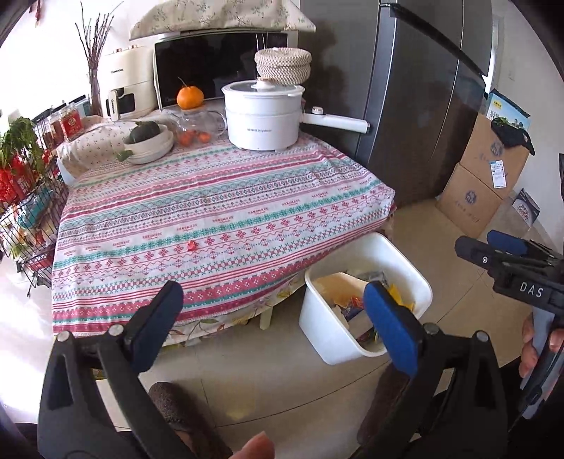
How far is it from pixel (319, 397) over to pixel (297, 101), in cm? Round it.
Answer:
78 cm
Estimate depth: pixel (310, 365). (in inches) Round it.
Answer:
19 in
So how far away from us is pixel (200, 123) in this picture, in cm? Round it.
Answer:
59 cm
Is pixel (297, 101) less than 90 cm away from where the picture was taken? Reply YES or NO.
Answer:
YES
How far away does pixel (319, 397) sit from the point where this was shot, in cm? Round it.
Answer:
41 cm
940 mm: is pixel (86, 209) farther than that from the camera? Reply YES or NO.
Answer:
NO
